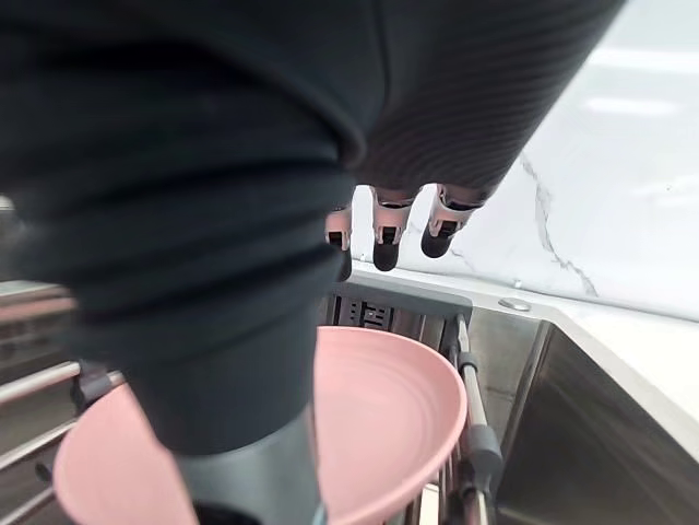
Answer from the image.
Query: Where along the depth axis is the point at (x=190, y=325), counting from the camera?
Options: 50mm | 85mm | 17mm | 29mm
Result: 50mm
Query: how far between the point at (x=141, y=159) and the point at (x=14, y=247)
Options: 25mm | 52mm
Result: 25mm
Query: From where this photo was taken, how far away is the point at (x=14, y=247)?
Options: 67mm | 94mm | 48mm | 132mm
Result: 48mm
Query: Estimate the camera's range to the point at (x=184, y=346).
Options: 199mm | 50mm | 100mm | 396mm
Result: 50mm
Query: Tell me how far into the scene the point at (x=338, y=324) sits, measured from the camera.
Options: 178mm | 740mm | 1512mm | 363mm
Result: 363mm
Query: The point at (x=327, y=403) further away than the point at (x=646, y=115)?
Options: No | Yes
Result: No
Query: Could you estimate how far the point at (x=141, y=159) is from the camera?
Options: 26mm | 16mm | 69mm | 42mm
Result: 42mm
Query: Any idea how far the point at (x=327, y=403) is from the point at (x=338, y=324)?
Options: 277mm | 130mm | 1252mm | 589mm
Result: 130mm
